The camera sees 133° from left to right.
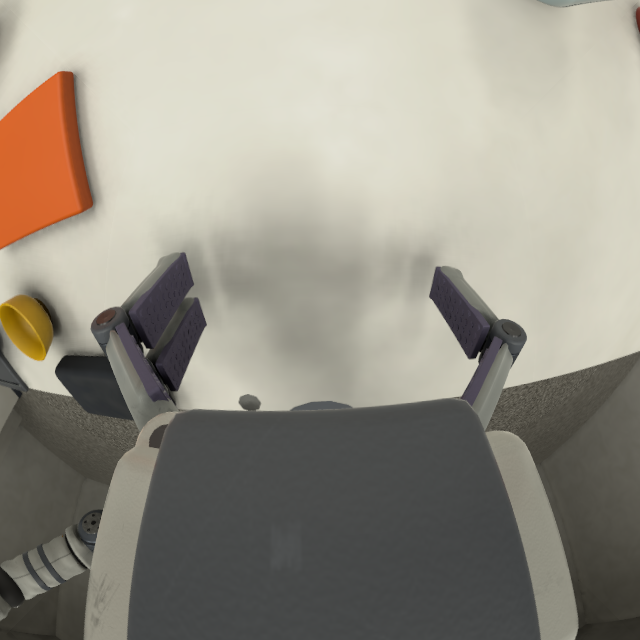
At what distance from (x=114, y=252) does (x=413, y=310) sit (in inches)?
7.83

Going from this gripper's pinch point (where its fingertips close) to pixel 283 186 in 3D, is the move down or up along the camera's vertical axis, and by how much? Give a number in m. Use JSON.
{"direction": "up", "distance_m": 0.048}

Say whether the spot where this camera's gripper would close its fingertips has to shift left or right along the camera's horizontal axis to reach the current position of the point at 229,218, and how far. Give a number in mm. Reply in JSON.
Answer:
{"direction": "left", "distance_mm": 45}

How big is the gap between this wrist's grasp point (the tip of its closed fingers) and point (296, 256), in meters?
0.026

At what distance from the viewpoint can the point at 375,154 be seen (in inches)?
4.51

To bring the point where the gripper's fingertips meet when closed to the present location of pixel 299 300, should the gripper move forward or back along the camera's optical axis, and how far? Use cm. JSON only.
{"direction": "forward", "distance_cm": 3.5}

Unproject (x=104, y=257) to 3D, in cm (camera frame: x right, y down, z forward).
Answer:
(-14.0, -4.1, 13.7)

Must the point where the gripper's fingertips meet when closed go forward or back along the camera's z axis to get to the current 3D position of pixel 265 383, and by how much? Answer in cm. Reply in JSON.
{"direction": "forward", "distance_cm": 8.3}

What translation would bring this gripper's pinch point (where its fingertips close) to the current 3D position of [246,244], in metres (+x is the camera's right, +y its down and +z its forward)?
(-0.037, -0.023, 0.010)

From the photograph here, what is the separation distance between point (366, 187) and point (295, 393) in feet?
0.550

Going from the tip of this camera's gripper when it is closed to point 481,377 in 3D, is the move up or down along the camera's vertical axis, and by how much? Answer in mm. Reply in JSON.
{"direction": "down", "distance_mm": 35}

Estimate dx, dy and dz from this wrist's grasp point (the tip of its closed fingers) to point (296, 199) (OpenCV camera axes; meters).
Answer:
(-0.009, -0.043, -0.003)

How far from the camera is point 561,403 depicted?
2.262 metres

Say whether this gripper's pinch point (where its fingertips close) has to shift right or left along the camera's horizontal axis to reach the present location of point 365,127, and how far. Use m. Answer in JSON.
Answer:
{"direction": "right", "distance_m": 0.024}

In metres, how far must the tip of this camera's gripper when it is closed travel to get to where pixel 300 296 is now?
0.034

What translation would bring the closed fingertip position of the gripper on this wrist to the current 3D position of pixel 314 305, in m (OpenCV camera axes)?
(-0.001, 0.009, 0.038)

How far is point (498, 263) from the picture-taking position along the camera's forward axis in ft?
0.502

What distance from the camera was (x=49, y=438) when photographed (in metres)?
2.632

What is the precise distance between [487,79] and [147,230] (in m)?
0.205

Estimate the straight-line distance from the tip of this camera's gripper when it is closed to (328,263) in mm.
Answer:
26
